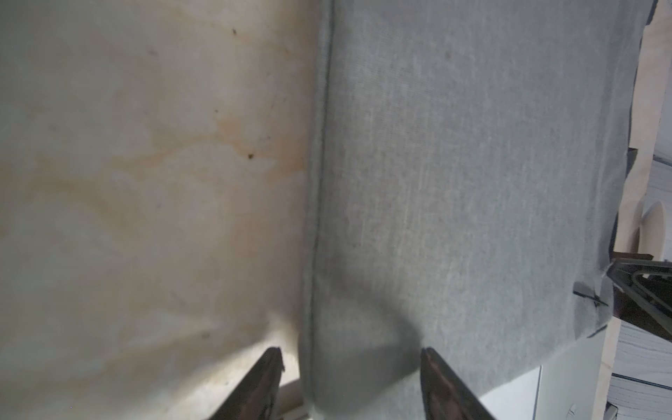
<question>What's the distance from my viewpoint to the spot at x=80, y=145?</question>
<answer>67 millimeters.</answer>
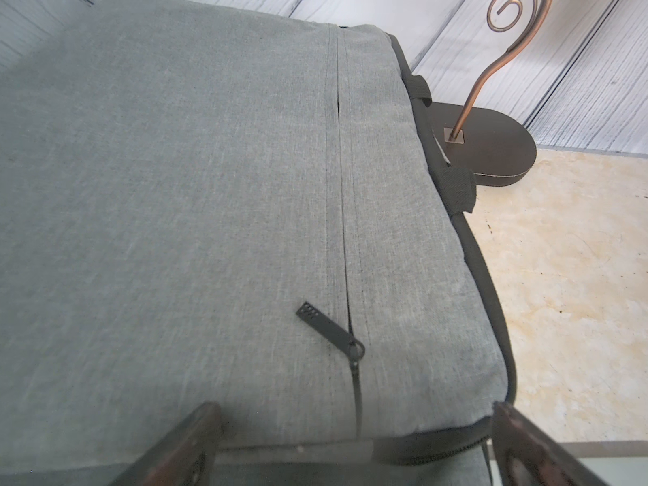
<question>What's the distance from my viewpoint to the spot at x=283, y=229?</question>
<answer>130 millimeters.</answer>
